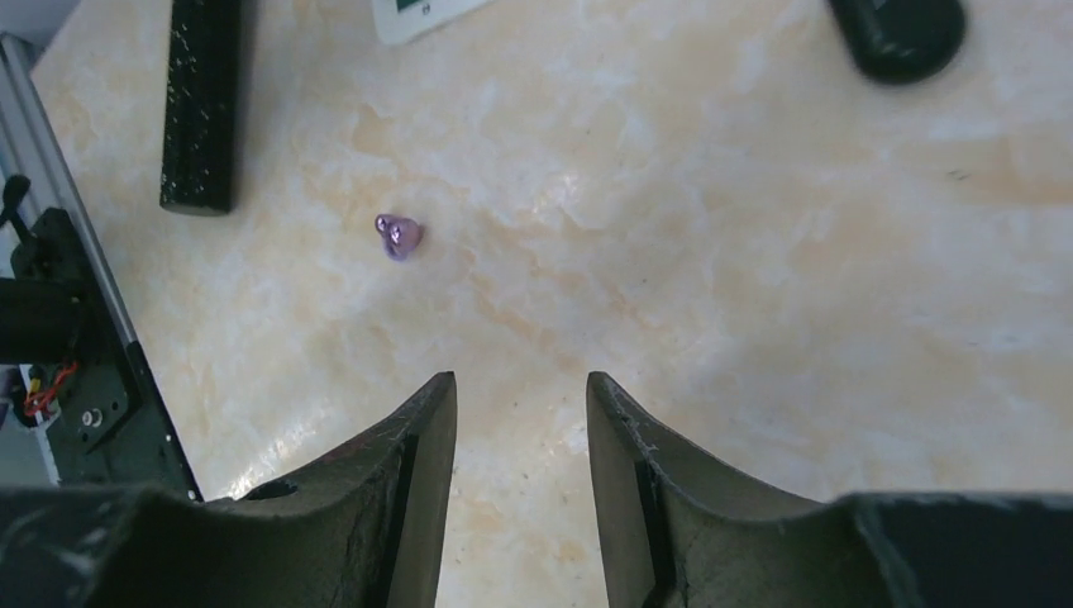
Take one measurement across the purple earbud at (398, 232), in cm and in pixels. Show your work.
Real size ≈ 2.6 cm
Edge pixels: (398, 215), (398, 260)
Size in the image = 260 − 215 = 45 px
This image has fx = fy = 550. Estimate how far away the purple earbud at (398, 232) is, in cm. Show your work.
Depth = focal length × real size / size in the image = 550 × 2.6 / 45 = 31.8 cm
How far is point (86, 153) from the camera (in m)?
0.446
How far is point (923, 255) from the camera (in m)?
0.216
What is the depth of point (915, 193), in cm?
21.8
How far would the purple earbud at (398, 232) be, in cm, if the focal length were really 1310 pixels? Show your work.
Depth = focal length × real size / size in the image = 1310 × 2.6 / 45 = 75.7 cm
